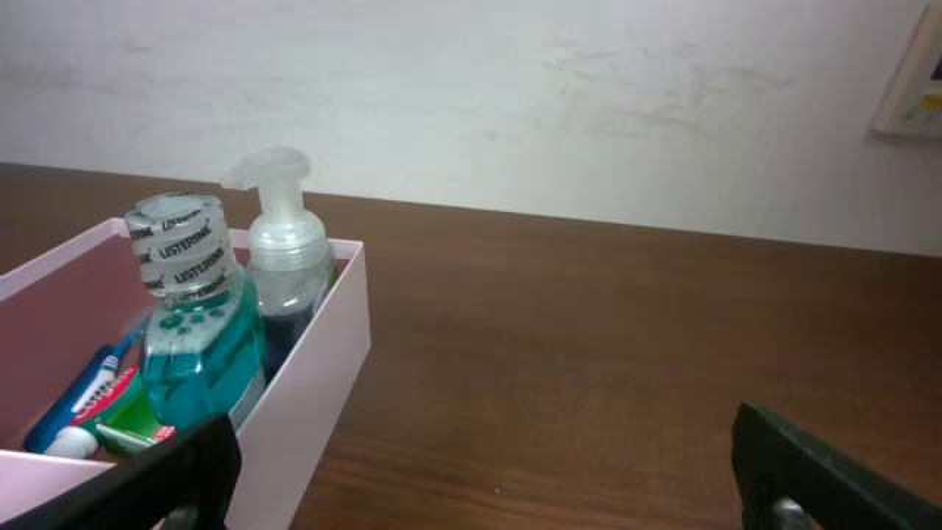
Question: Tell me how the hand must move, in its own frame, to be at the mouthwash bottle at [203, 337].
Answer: Left: 0.096 m, down: 0.025 m, forward: 0.073 m

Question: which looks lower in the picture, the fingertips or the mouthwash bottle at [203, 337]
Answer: The fingertips

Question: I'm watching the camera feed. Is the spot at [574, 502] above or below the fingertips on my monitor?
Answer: Below

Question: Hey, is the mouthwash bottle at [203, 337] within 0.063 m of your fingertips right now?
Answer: Nope

